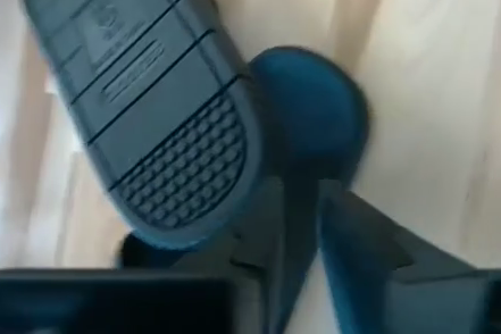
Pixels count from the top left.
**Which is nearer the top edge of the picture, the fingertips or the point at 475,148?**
The point at 475,148

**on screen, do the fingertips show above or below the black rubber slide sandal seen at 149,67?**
Below

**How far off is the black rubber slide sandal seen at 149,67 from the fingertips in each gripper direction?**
Left: 6.8 cm, up: 2.5 cm and forward: 7.5 cm

